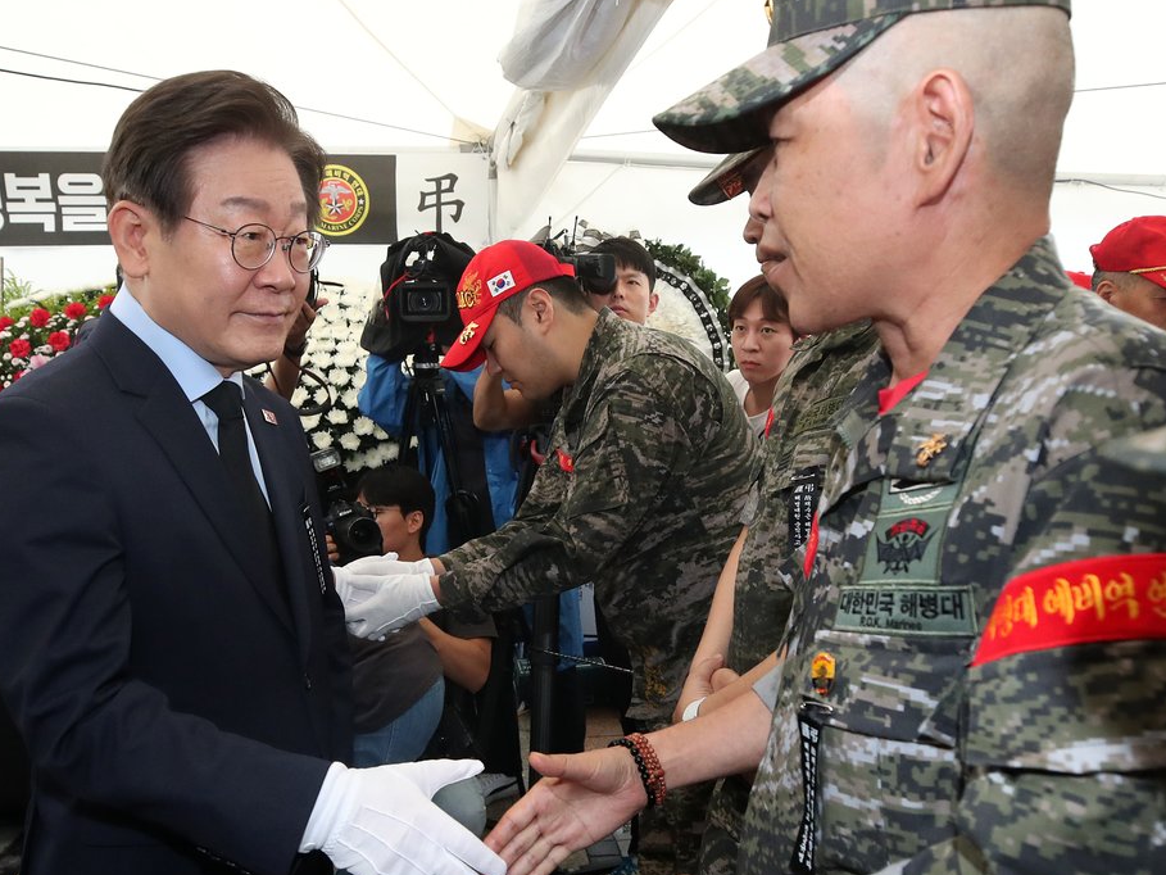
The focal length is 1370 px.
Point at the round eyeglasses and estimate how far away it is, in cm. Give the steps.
Position in the image: (264, 244)
Opposite edges: (185, 220), (322, 253)
Size in pixels = sqrt((322 - 185)^2 + (253 - 220)^2) = 141 px
Real size: about 13.0 cm
Depth = focal length * real size / size in pixels = 1370 * 13.0 / 141 = 126.3 cm
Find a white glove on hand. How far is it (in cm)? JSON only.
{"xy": [405, 839], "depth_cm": 119.1}
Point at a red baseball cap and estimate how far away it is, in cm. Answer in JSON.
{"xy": [1162, 257], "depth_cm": 219.3}
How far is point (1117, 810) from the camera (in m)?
0.810
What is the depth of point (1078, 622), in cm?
81.3
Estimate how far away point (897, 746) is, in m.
0.904
